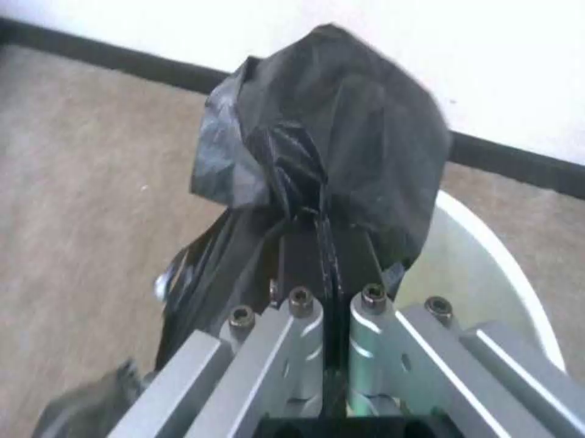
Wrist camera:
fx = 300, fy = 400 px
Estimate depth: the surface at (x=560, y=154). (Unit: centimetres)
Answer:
Around 49.1 centimeters.
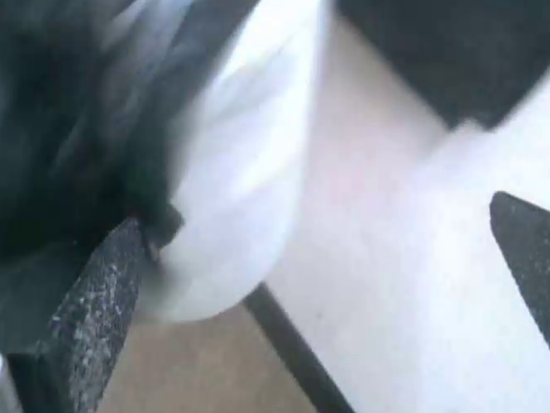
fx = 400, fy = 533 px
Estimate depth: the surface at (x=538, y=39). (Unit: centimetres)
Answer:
Around 30.7 centimeters.
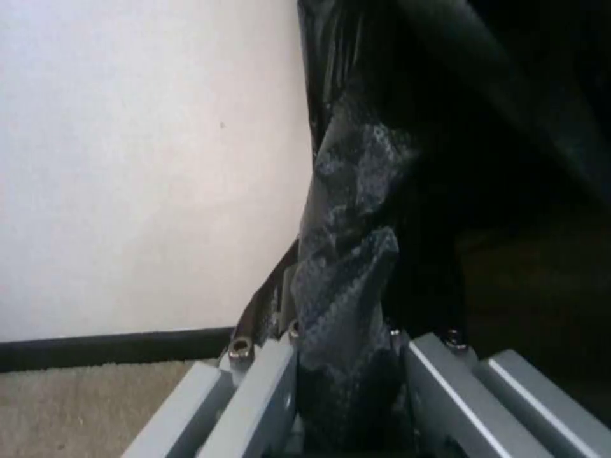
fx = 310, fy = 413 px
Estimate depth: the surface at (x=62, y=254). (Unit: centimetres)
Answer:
Around 45.2 centimeters.
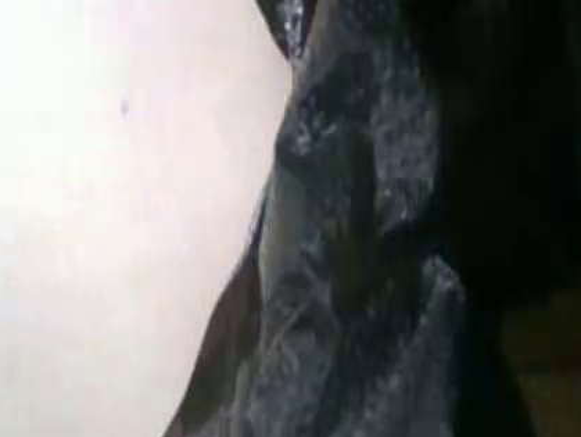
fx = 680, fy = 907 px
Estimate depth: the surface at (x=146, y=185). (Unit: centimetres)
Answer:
Around 40.5 centimeters.
